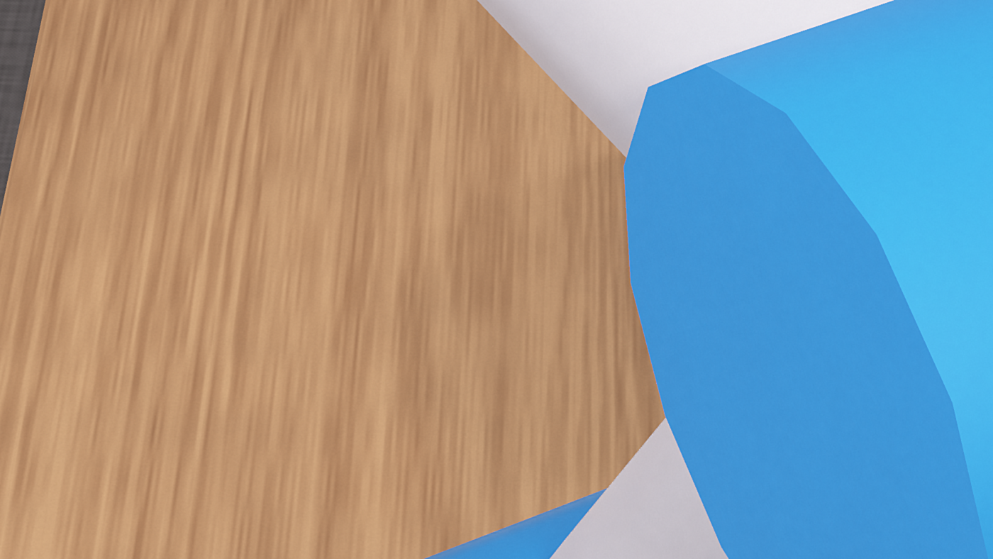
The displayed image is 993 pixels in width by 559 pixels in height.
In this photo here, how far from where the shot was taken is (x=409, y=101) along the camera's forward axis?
0.745 m

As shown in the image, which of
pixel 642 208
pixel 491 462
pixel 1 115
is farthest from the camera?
pixel 1 115

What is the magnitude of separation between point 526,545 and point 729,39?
7.08 inches

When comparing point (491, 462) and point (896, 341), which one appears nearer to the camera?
point (896, 341)

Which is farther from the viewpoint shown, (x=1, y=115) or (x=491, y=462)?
(x=1, y=115)

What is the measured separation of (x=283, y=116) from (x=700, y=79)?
1.691 feet

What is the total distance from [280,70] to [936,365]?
559 millimetres

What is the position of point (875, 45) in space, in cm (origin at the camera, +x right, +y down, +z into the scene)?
(3.4, -2.1, 22.7)

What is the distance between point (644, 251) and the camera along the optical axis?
0.854 feet

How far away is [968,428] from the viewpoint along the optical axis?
0.680 ft

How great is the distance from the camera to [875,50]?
22.6 cm

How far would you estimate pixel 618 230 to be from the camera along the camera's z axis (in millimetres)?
714

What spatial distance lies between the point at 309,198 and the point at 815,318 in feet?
1.645

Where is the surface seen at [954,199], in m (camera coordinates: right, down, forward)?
(0.038, -0.007, 0.212)

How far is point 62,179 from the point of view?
0.724 m

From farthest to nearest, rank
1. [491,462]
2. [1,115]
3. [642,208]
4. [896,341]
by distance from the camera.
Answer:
[1,115] > [491,462] > [642,208] > [896,341]

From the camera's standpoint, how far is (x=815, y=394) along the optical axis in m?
0.232

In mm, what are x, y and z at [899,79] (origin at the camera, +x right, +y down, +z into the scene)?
(35, -17, 220)

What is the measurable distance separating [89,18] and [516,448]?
203 millimetres

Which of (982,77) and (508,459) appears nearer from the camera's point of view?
(982,77)

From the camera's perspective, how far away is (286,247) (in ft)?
2.324

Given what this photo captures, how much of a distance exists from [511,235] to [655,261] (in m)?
0.454

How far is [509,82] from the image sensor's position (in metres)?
0.751
